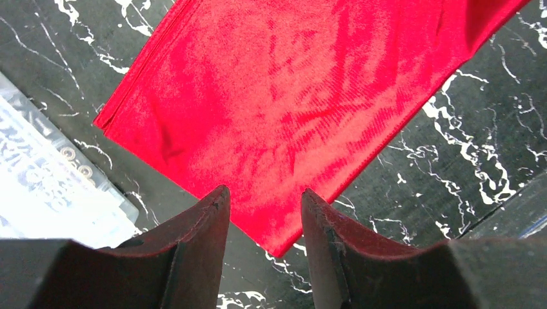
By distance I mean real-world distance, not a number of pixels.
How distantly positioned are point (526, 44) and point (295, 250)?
0.330 m

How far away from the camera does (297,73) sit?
260mm

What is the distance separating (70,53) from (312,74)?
20.8 centimetres

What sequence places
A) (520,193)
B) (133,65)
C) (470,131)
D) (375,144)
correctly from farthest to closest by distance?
(520,193)
(470,131)
(375,144)
(133,65)

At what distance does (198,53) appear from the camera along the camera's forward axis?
0.796ft

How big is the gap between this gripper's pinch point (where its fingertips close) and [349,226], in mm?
66

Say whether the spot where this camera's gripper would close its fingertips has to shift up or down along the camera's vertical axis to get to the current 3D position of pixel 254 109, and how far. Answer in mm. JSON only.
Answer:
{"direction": "up", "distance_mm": 63}

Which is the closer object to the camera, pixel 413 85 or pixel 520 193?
pixel 413 85

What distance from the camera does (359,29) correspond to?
0.833 feet

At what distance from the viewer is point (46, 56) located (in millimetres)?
227

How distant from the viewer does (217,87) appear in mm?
255

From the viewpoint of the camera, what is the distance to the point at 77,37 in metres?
0.225

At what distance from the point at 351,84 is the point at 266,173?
12.2 cm

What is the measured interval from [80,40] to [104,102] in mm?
52

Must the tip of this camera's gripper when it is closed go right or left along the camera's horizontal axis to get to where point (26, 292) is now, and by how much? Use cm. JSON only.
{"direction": "left", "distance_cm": 2.4}

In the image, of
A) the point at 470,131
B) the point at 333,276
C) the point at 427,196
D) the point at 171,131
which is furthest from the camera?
the point at 427,196

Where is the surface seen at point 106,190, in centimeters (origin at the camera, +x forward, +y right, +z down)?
(26.3, -15.4, 3.2)

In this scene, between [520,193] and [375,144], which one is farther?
[520,193]

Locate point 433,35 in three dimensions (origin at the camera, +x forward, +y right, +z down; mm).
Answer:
(264, 158, -116)

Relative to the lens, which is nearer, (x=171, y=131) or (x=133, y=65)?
(x=133, y=65)

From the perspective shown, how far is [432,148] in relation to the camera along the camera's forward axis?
0.311m

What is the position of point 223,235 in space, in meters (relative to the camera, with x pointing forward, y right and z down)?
(0.127, -0.020, 0.036)

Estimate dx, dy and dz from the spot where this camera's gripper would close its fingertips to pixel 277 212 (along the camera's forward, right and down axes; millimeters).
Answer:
(152, 12, 42)

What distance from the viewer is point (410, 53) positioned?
0.876ft

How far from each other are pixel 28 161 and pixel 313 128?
0.861 feet

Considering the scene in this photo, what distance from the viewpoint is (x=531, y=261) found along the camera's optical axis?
1.26 inches

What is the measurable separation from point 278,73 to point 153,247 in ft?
0.713
